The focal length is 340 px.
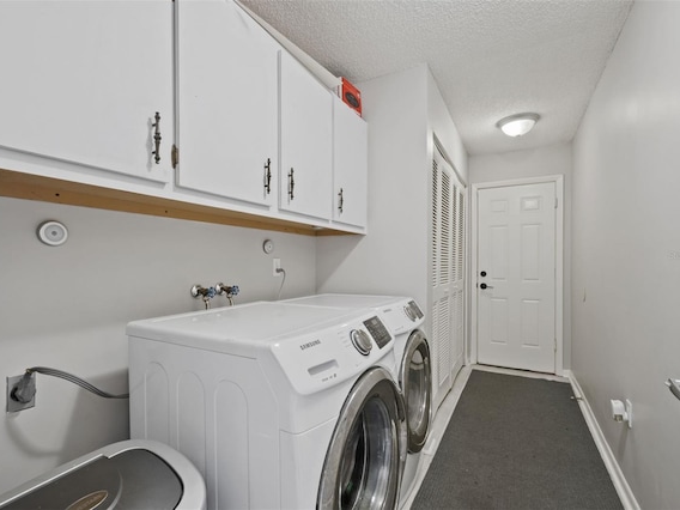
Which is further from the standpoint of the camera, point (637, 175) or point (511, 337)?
point (511, 337)

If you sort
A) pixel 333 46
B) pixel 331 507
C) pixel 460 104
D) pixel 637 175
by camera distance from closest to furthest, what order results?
pixel 331 507, pixel 637 175, pixel 333 46, pixel 460 104

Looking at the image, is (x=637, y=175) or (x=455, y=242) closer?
(x=637, y=175)

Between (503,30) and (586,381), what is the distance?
2.70 m

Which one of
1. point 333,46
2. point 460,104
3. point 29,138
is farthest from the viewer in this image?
point 460,104

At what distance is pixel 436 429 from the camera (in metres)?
2.41

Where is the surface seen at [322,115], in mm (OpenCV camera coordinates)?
(-94, -738, 1796)

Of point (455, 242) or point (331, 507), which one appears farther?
point (455, 242)

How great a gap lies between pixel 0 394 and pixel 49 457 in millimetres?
265

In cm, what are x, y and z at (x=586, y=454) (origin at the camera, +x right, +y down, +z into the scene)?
(153, 124, 217)

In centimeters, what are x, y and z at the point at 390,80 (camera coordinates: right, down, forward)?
(33, -114, 223)

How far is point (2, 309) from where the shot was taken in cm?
94

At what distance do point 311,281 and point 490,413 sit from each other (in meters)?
1.75

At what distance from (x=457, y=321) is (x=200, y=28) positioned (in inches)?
120

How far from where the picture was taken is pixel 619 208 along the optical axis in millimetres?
1914

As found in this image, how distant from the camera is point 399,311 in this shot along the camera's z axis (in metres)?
1.69

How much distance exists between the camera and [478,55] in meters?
2.09

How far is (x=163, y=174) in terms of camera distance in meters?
1.02

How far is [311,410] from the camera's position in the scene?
33.4 inches

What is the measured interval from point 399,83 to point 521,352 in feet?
10.4

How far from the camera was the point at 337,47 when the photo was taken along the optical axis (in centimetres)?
196

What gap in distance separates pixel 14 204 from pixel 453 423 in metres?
2.76

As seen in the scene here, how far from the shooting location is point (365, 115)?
7.58 feet
